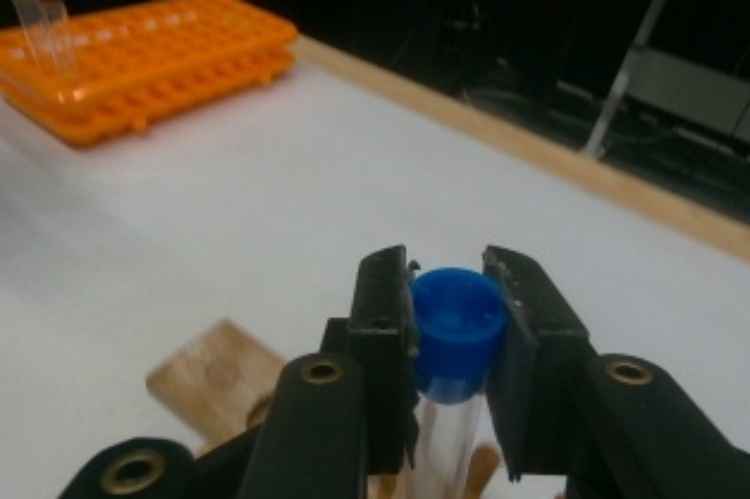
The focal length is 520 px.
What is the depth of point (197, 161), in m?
0.402
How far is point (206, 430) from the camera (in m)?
0.161
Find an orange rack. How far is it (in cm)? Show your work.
Location: (170, 53)
Endpoints: (3, 95), (289, 41)
Apparent span = sqrt((289 - 3)^2 + (95 - 41)^2) = 291 px
Real span ≈ 23.8 cm
Distance from the camera = focal length * real span / apparent span = 520 * 23.8 / 291 = 42.5 cm
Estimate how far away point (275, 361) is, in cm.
18.0
